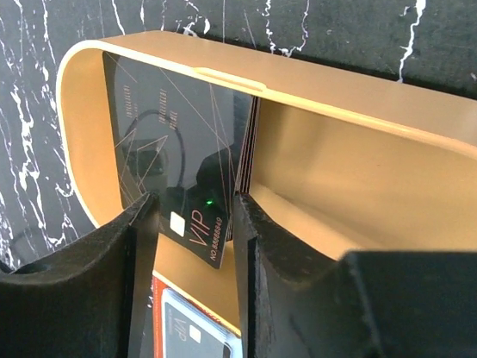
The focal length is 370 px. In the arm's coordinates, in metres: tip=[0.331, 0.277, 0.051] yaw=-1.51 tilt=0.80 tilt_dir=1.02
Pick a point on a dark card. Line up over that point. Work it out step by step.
Dark card: pixel (181, 116)
Going straight down, the gripper lands at: (204, 192)
Offset right in the picture ≈ -0.010 m
Offset up in the picture ≈ 0.031 m
Picture right, in the arm's axes = (cos(yaw), sin(yaw)) = (cos(-1.51), sin(-1.51)) = (0.061, -0.998)
Picture up, in the arm's axes = (-sin(yaw), cos(yaw)) = (0.998, 0.061)
Move = offset right × picture right + offset up × picture up = -0.010 × (0.061, -0.998) + 0.031 × (0.998, 0.061) = (0.030, 0.012) m
Goal = tip + move = (0.331, 0.277) + (0.030, 0.012) = (0.361, 0.289) m
Distance to move = √(0.030² + 0.012²) = 0.032 m
Lined up before moving (within 0.02 m)? 0.032 ≥ 0.02, so no
